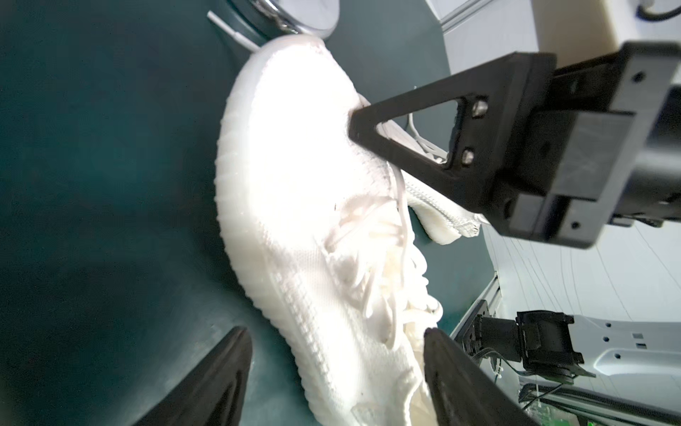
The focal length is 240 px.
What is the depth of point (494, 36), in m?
0.684
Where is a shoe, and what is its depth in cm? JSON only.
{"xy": [327, 261], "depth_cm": 12.5}
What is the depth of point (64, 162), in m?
0.099
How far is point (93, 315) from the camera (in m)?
0.099
